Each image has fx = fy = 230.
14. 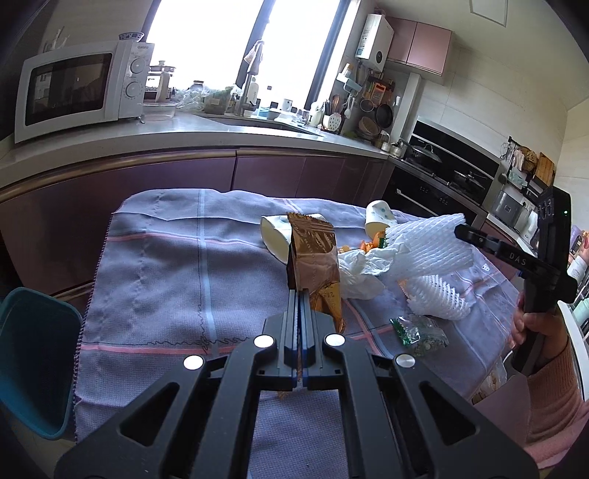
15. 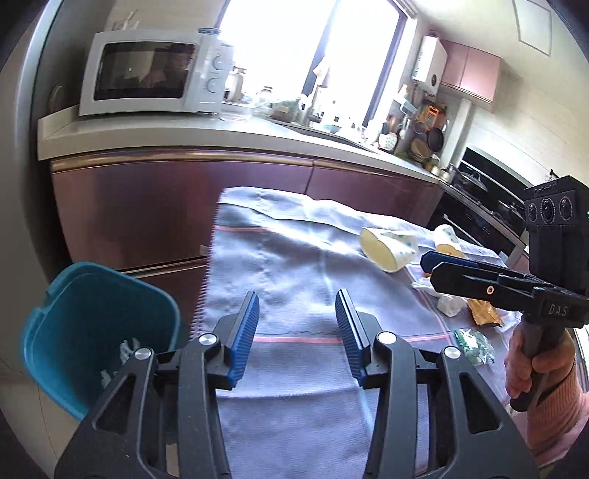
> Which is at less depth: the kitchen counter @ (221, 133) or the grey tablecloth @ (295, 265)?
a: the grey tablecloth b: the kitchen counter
a: the grey tablecloth
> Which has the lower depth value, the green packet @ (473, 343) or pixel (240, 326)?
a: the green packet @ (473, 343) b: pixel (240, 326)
b: pixel (240, 326)
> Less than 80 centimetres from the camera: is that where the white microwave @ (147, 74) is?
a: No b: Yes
b: Yes
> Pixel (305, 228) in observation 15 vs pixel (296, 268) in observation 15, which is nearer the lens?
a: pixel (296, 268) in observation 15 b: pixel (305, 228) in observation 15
a: pixel (296, 268) in observation 15
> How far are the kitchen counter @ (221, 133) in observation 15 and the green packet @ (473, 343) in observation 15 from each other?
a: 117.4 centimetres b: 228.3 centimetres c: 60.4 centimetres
c: 60.4 centimetres
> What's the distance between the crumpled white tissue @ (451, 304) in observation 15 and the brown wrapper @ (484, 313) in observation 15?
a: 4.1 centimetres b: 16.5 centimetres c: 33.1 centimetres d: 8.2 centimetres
d: 8.2 centimetres
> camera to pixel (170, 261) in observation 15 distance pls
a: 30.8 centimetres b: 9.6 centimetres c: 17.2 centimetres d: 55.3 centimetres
d: 55.3 centimetres
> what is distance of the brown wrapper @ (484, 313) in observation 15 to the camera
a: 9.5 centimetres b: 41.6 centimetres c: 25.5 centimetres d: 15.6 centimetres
c: 25.5 centimetres
